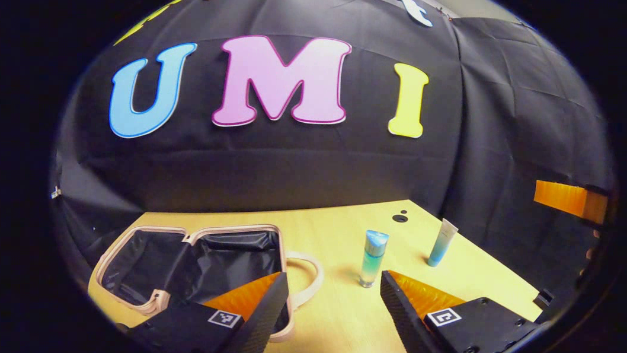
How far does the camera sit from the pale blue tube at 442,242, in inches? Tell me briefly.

It's roughly 11.9 inches from the lens.

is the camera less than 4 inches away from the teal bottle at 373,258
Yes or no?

no

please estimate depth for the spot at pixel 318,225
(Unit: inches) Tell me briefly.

Roughly 22.2 inches from the viewpoint.

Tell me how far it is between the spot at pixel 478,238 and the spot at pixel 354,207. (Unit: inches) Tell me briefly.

Looks like 25.0 inches.

